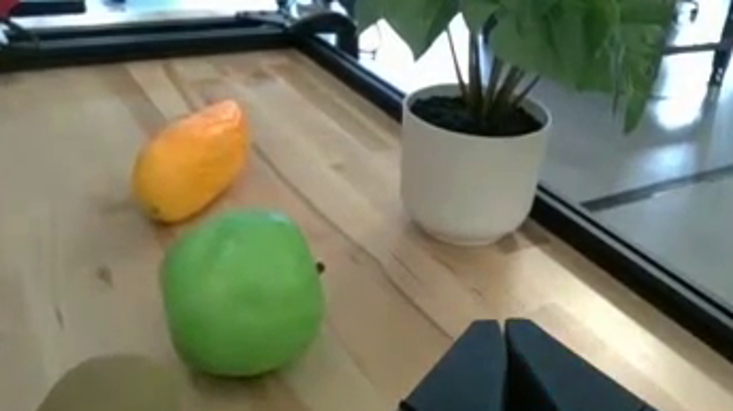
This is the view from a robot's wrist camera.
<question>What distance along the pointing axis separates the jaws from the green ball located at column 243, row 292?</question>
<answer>17.4 centimeters</answer>
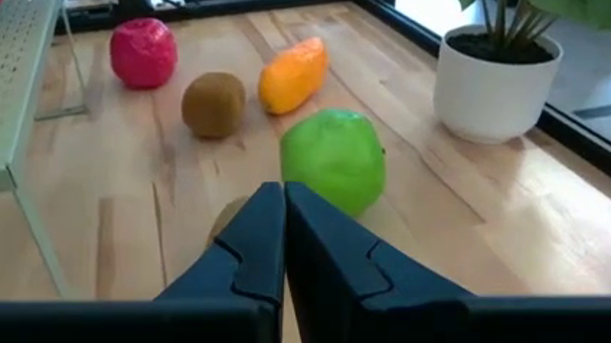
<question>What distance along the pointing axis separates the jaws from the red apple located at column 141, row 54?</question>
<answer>41.2 centimeters</answer>
